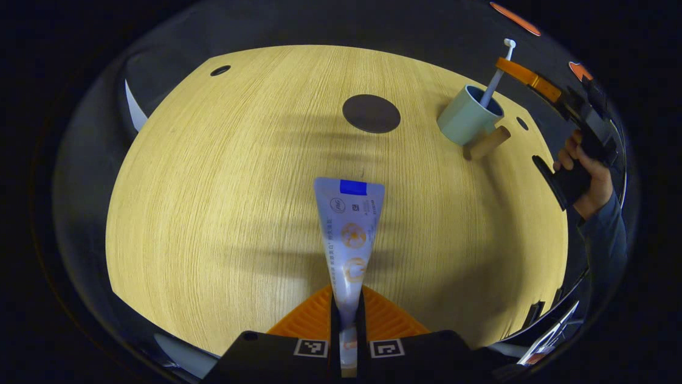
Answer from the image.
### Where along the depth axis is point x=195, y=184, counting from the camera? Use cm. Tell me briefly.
From the lens, point x=195, y=184 is about 23.1 cm away.

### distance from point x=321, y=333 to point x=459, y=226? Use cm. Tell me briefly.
As the crow flies, point x=321, y=333 to point x=459, y=226 is 24.7 cm.

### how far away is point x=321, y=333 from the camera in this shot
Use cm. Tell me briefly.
Point x=321, y=333 is at a depth of 6.6 cm.

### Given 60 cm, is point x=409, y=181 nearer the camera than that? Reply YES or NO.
YES

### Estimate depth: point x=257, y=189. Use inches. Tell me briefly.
The z-distance from the camera to point x=257, y=189 is 9.2 in.

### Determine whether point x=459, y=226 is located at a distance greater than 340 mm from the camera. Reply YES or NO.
NO

